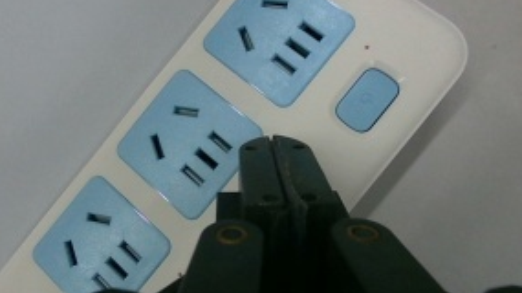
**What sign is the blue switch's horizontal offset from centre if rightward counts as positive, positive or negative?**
positive

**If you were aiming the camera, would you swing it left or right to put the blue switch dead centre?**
right

